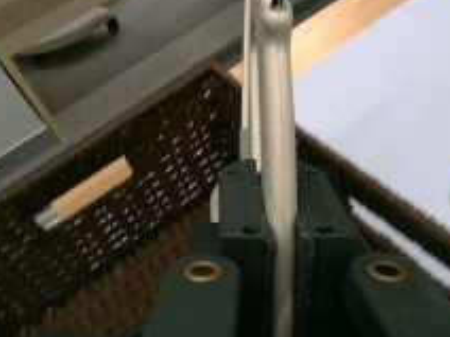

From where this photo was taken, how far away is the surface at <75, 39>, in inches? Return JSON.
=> {"value_in": 71.7}
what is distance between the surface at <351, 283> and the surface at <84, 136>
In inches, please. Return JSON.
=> {"value_in": 59.6}
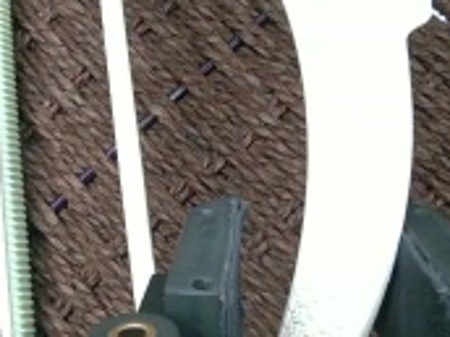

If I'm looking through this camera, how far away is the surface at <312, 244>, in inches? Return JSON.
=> {"value_in": 3.2}
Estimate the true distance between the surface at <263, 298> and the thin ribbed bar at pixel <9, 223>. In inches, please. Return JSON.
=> {"value_in": 3.1}
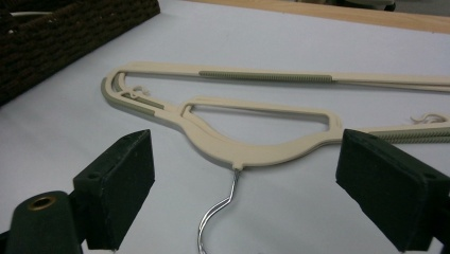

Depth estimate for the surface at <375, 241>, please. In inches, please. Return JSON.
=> {"value_in": 5.8}
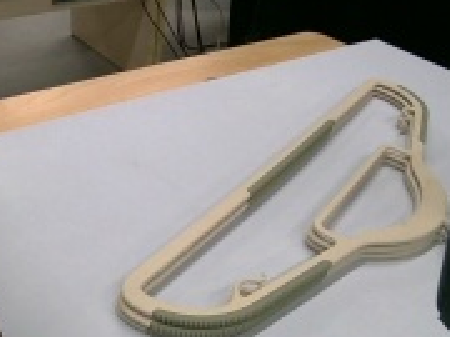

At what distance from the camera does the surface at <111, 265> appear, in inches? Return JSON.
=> {"value_in": 13.3}
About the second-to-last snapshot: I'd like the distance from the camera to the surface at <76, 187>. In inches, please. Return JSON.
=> {"value_in": 2.6}
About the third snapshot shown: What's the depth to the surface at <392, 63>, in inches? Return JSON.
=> {"value_in": 10.1}
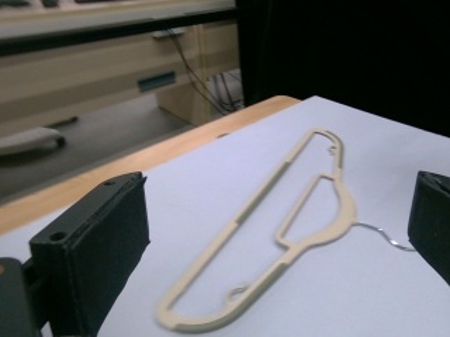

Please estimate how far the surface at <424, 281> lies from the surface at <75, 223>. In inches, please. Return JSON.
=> {"value_in": 13.0}
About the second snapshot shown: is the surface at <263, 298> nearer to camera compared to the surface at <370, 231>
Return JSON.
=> {"value": false}
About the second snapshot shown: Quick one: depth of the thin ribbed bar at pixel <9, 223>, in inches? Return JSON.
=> {"value_in": 6.8}
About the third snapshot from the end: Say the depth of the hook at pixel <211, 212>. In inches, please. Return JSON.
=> {"value_in": 6.9}
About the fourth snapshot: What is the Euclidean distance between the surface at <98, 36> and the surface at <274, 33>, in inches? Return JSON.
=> {"value_in": 31.0}
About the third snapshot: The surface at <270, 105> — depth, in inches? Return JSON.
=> {"value_in": 9.3}
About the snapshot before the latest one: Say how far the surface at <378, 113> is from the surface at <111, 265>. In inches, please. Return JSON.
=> {"value_in": 13.5}
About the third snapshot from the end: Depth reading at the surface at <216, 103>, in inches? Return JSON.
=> {"value_in": 9.9}
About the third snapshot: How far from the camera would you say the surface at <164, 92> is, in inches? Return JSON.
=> {"value_in": 11.1}
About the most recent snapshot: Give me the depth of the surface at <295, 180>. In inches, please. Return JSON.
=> {"value_in": 17.0}
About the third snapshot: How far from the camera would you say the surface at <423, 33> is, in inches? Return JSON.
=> {"value_in": 11.3}
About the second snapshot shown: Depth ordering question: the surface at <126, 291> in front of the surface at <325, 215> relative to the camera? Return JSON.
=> {"value": false}
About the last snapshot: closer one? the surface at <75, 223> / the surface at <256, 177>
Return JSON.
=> {"value": "surface at <75, 223>"}
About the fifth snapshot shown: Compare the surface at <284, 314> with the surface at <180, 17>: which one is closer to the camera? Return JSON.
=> {"value": "surface at <284, 314>"}
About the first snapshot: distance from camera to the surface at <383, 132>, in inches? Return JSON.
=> {"value_in": 16.6}
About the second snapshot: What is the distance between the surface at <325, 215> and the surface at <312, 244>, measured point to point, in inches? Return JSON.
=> {"value_in": 0.2}
